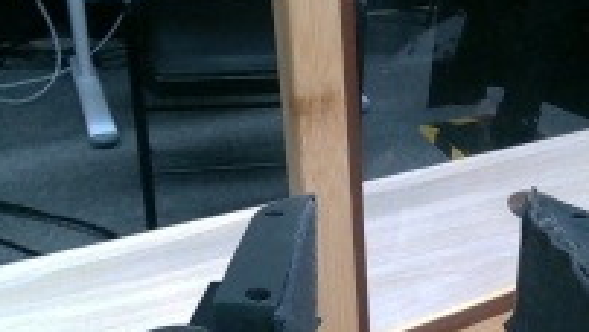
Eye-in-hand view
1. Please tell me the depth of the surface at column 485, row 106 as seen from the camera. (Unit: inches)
9.7 inches.
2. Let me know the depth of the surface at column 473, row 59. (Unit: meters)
0.238 meters.
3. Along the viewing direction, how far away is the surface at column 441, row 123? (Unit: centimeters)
23.8 centimeters.
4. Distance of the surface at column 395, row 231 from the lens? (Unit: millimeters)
239 millimeters.
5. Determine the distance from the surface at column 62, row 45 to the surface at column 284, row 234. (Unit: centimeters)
213.3 centimeters.
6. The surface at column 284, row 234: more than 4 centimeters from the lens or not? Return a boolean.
True
